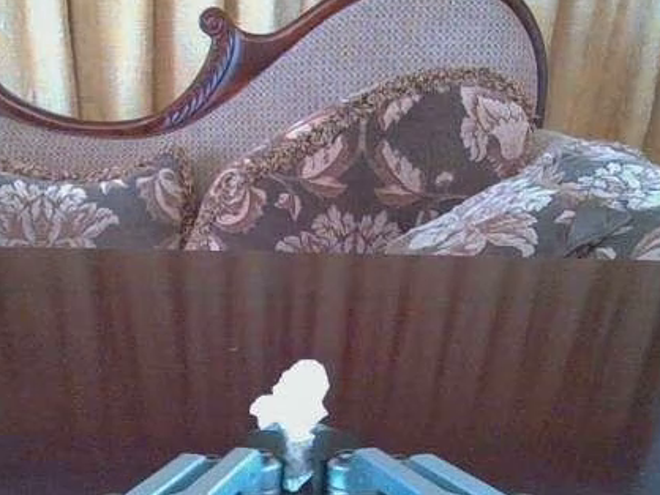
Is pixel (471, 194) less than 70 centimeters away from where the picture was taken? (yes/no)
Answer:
No.
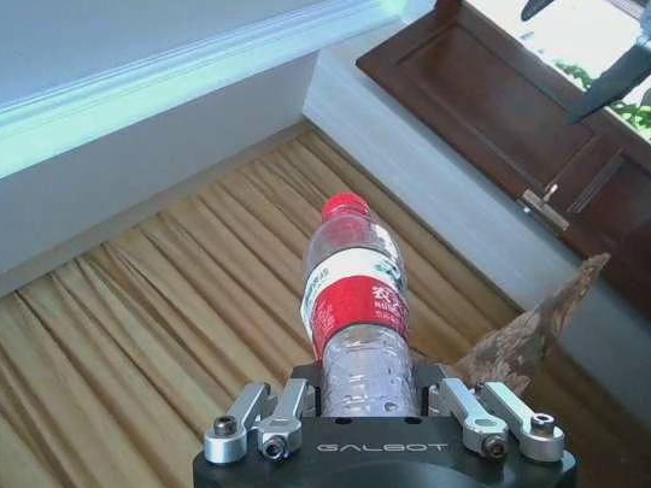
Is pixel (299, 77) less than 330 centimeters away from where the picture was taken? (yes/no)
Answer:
Yes.
